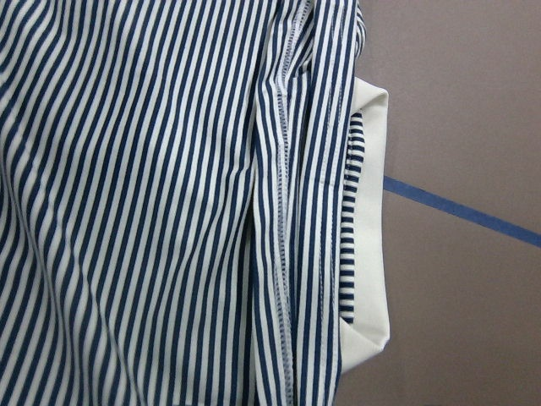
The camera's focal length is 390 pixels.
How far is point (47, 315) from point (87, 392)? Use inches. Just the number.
1.6
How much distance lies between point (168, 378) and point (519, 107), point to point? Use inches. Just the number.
12.9
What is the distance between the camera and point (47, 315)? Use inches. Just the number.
7.3
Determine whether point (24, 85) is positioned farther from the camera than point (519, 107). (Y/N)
N.
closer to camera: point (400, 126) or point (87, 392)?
point (87, 392)
